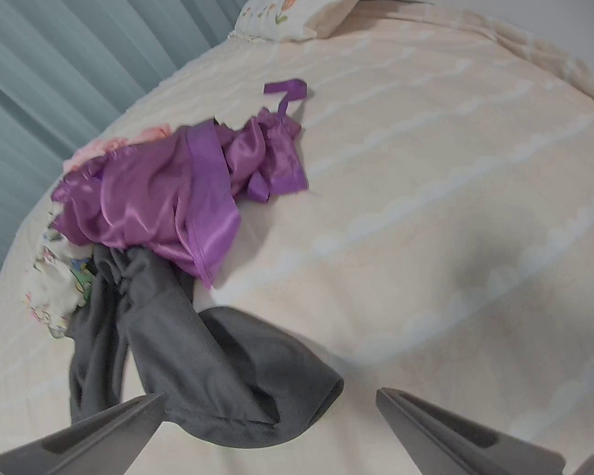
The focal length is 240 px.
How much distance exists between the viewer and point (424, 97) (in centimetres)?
23.0

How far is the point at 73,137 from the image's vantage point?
101.3cm

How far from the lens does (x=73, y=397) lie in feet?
0.43

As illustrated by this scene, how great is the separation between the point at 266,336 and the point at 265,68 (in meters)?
0.47

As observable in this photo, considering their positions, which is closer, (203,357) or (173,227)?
(203,357)

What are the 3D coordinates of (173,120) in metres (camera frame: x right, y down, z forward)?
(-0.242, -0.248, 0.426)

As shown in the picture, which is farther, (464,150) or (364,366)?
(464,150)

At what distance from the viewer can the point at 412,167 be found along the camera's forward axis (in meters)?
0.18

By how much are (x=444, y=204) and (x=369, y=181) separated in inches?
2.30

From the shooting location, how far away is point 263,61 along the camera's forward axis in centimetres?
43.7

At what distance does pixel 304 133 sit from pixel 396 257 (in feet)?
0.55

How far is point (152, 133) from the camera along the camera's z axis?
319mm

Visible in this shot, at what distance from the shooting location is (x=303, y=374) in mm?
112

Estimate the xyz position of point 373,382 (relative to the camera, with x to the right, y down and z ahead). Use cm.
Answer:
(4.3, 7.4, 10.8)

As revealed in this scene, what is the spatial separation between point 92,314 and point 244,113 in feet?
1.02

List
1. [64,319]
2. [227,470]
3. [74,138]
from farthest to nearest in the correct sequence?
[74,138] → [64,319] → [227,470]

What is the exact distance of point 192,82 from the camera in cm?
56.8

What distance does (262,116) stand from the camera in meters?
0.23

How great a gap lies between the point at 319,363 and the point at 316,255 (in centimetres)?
7.2

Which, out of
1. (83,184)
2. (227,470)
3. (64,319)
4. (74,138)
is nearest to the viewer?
(227,470)

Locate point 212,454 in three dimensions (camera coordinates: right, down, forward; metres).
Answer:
(-0.050, 0.134, 0.102)

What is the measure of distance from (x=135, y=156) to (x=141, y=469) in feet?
0.83

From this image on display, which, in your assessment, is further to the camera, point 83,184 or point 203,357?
point 83,184
